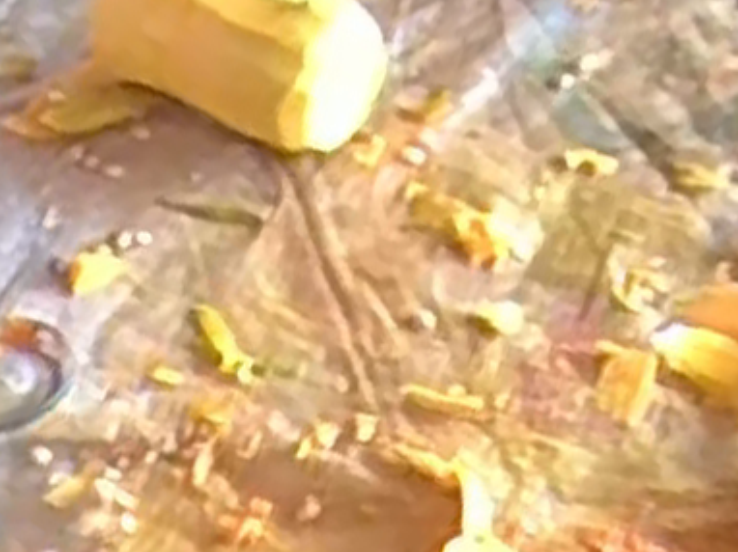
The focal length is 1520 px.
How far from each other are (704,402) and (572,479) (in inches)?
2.77

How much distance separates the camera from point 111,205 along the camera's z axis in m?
0.737

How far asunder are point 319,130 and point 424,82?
9.7cm

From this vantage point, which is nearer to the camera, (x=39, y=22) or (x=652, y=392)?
(x=652, y=392)

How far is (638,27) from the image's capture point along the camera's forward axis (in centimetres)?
82.2

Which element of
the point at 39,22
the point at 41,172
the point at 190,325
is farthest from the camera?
the point at 39,22

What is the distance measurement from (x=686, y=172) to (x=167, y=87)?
0.256 metres

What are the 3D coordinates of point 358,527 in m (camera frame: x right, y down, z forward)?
(-0.004, 0.098, 0.593)

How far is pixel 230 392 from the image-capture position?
0.646 metres

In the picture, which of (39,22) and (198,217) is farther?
(39,22)

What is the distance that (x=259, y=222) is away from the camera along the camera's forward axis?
72.5cm

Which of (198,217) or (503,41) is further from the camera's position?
(503,41)

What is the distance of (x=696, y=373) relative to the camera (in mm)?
652

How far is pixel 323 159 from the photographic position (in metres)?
0.742

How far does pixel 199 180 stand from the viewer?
29.55 inches

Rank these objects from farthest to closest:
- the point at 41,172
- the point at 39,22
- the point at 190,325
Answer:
the point at 39,22 → the point at 41,172 → the point at 190,325

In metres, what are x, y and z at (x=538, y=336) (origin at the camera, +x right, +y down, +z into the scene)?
(0.073, 0.026, 0.668)

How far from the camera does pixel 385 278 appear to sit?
69.4 centimetres

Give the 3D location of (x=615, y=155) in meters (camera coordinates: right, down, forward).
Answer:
(0.118, -0.058, 0.747)

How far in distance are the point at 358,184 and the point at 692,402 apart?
7.52 inches

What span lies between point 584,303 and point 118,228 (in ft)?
0.731

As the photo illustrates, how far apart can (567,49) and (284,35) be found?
0.560 feet

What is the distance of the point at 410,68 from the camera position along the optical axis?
0.803 meters
